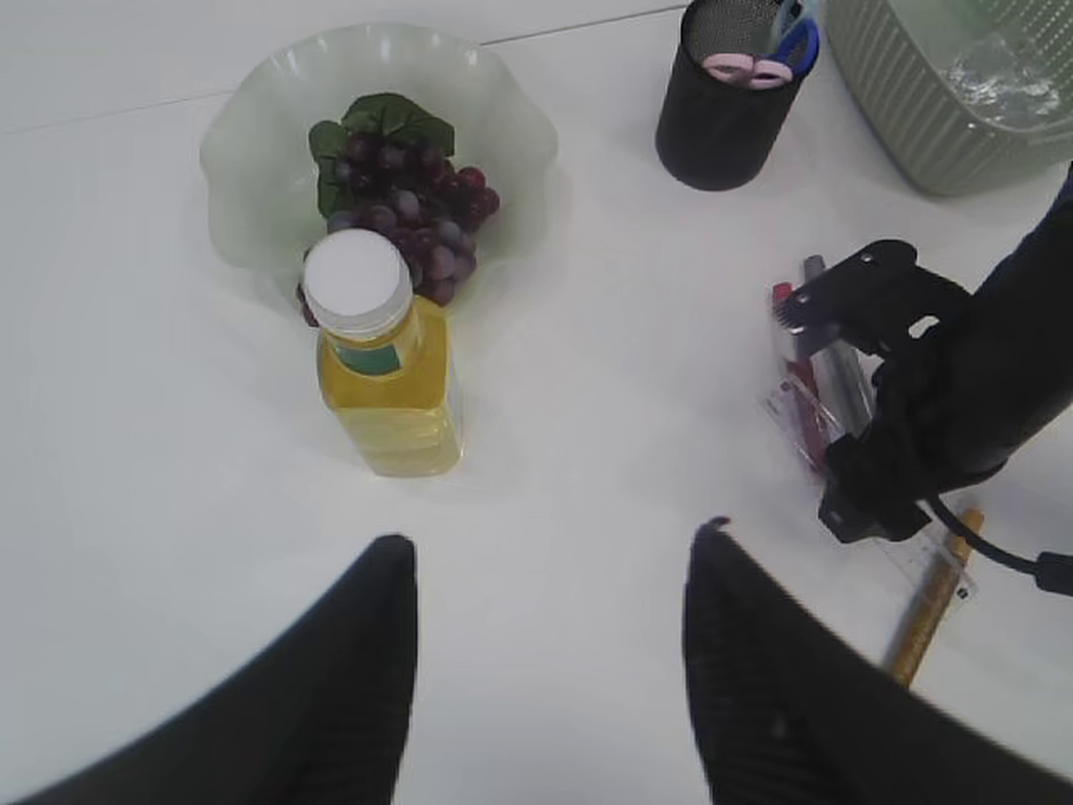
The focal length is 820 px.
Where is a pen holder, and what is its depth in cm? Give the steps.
Location: (720, 119)
Endpoints: (671, 80), (791, 107)
Apparent size = √((791 − 671)² + (107 − 80)²) = 123 px
Physical size ≈ 7.4 cm
Depth = focal length × physical size ÷ apparent size = 820 × 7.4 ÷ 123 = 49.3 cm
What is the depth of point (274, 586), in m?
0.47
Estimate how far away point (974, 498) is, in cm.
49.3
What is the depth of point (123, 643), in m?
0.46
